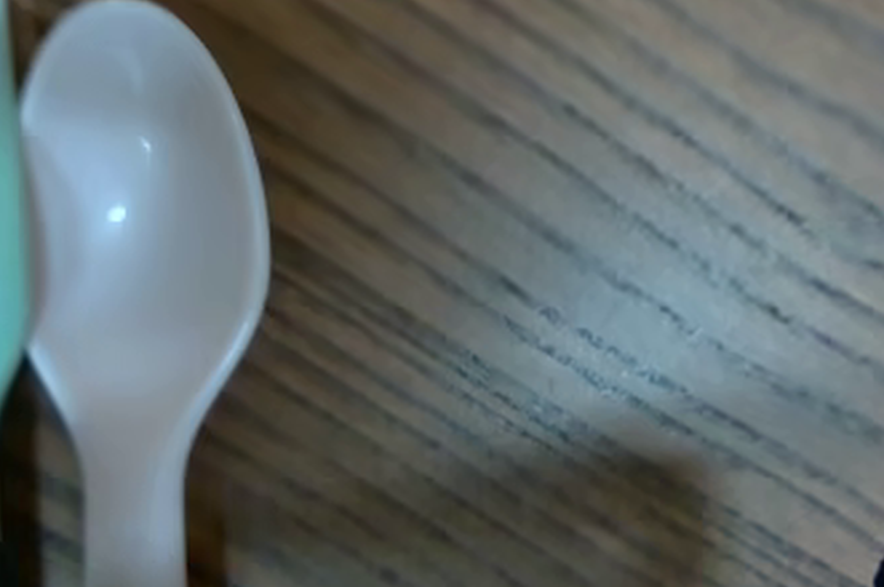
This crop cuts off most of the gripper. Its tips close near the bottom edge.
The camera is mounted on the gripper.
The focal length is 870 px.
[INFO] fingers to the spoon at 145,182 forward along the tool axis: 0.031 m
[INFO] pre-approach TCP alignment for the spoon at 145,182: 0.037 m left, 0.036 m up
